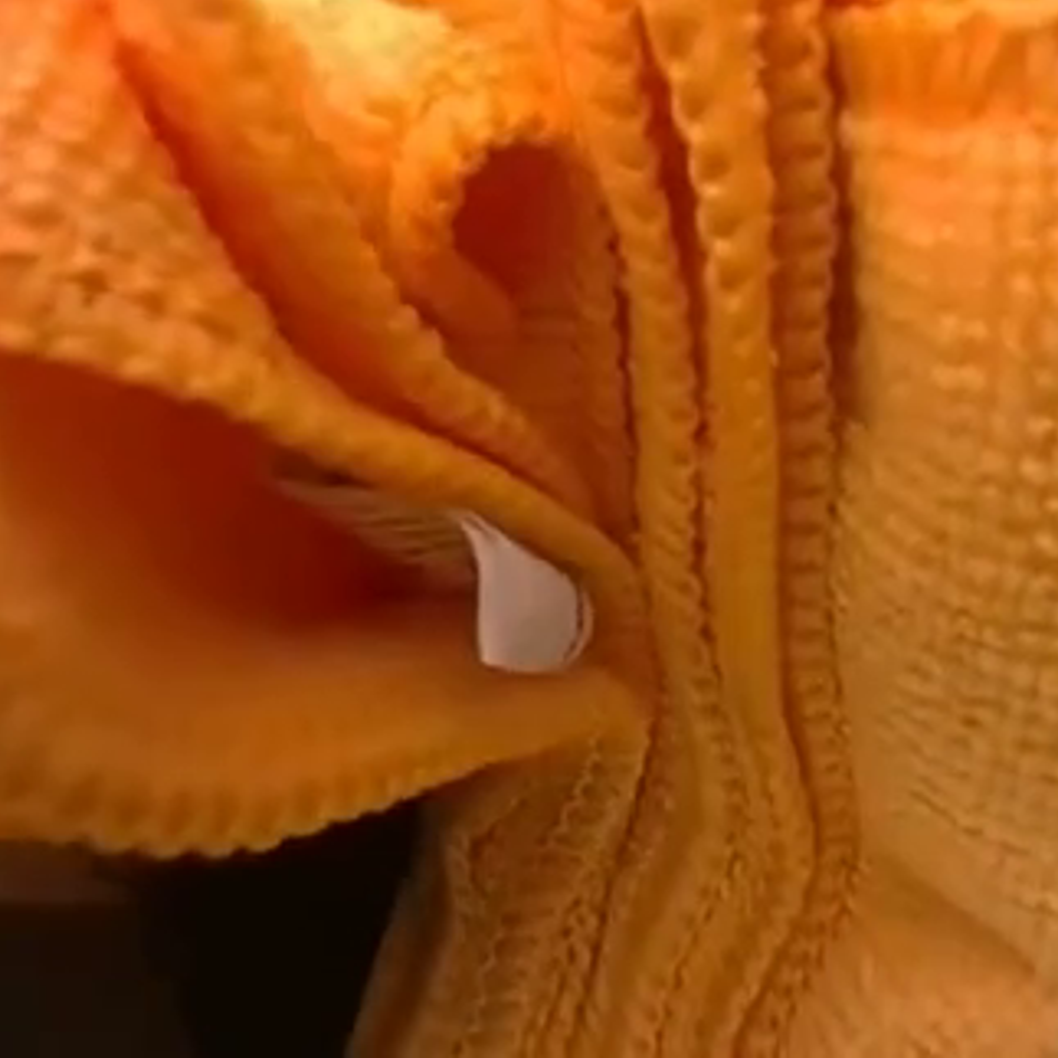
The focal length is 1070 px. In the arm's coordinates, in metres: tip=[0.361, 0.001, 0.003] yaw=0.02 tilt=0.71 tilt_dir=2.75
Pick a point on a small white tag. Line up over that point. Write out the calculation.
Small white tag: at (512, 601)
Where the gripper would land: (770, 654)
Gap right in the image ≈ 0.005 m, after correcting for the viewing angle (in raw pixels, the point is left of the landing spot)
Gap up in the image ≈ 0.014 m
Image right, in the arm's axes = (cos(yaw), sin(yaw)) = (cos(0.02), sin(0.02)) = (1.000, 0.020)
Image up, in the arm's axes = (-sin(yaw), cos(yaw)) = (-0.020, 1.000)
Move = gap right × image right + gap up × image up = 0.005 × (1.000, 0.020) + 0.014 × (-0.020, 1.000) = (0.005, 0.014) m
Target = tip + move = (0.361, 0.001) + (0.005, 0.014) = (0.366, 0.015) m
Length of the move = √(0.005² + 0.014²) = 0.015 m
Lined up to begin with (within 0.02 m)? 0.015 < 0.02, so yes
